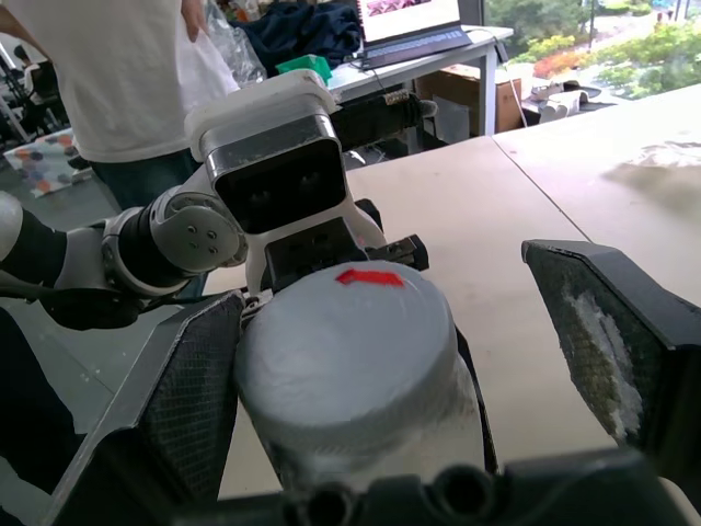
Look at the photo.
Next, the distance between the spot at (493, 191) and the spot at (652, 190). Use centimetres. Reply in plain English.
A straight line from the spot at (493, 191) to the spot at (652, 190) would be 15.8 cm long.

Kindly provide the distance between the spot at (125, 50) and the spot at (692, 434). Use centimetres. Reply in plain English.
The estimated distance from the spot at (692, 434) to the spot at (125, 50) is 110.3 cm.

Range to the spot at (691, 359)? Use centimetres. Reply in plain English.
The estimated depth of the spot at (691, 359) from the camera is 5.6 cm.

Give me the direct distance from the spot at (691, 359) to the spot at (593, 206). Use centimetres. Reply in plain English.
As the crow flies, the spot at (691, 359) to the spot at (593, 206) is 43.7 cm.

How far off is the spot at (125, 50) from whoever took this picture? Use centimetres. Reply in plain English.
The z-distance from the camera to the spot at (125, 50) is 91.5 cm.

What depth would a depth sensor at the camera report for the spot at (593, 206)? Use centimetres. Reply in plain English.
The spot at (593, 206) sits 43.5 cm from the camera.

Who is nearer to the camera, the spot at (354, 390) or the spot at (652, 190)? Reply in plain English.
Between the spot at (354, 390) and the spot at (652, 190), the one closer to the camera is the spot at (354, 390).

